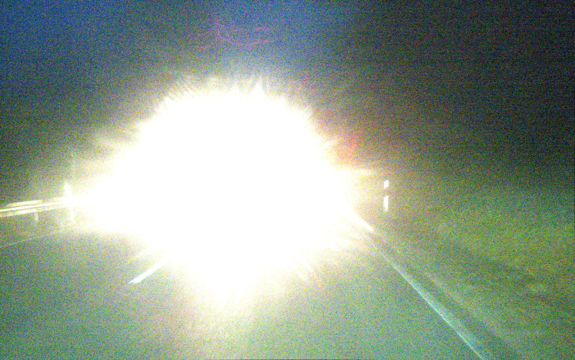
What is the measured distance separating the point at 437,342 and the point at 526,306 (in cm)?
141

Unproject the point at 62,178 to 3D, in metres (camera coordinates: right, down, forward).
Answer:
(-6.41, 0.05, 29.43)

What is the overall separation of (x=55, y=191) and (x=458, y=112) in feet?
61.2

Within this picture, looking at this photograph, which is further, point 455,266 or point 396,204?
point 396,204

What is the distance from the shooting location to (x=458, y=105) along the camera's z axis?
40.7m

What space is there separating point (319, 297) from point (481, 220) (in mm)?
8945

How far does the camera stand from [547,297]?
11.0m

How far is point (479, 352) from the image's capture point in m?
8.36

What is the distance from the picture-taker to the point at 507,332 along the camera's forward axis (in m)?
8.77

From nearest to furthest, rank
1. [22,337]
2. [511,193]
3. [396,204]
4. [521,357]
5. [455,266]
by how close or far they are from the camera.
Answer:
[521,357]
[22,337]
[455,266]
[511,193]
[396,204]

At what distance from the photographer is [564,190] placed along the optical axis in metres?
20.5

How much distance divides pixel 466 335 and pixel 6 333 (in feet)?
13.6

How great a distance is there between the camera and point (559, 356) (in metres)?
7.38

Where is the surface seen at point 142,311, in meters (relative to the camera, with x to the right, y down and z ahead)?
(-1.47, 1.38, 10.52)

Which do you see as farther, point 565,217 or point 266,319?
point 565,217

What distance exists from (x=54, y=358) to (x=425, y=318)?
12.7 feet

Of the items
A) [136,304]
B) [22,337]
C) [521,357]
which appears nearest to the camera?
[521,357]

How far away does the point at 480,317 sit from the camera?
995cm

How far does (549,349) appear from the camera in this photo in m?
7.72

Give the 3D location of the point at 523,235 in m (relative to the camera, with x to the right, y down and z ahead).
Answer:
(3.70, 0.91, 15.95)

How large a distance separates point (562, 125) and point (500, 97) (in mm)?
12953

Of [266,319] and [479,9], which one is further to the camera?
[479,9]

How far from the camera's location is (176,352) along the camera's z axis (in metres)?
8.26
